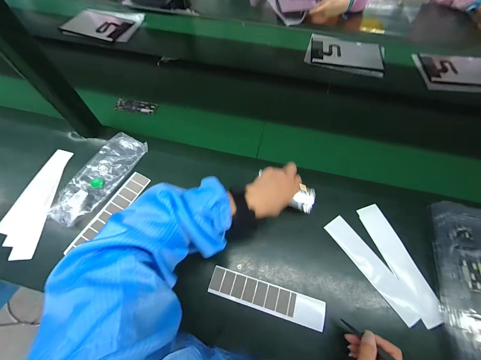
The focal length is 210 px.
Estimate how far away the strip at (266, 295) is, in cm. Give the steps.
Opposite edges: (210, 278), (325, 318)
Actual span: about 22.8 cm
Apparent span = sqrt((325 - 210)^2 + (318 - 278)^2) = 122 px
Distance = focal length * actual span / apparent span = 210 * 22.8 / 122 = 39.2 cm
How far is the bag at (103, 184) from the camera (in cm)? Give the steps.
Opposite edges: (135, 139), (56, 222)
Actual span: about 27.4 cm
Apparent span = sqrt((135 - 56)^2 + (222 - 139)^2) = 115 px
Distance = focal length * actual span / apparent span = 210 * 27.4 / 115 = 50.0 cm
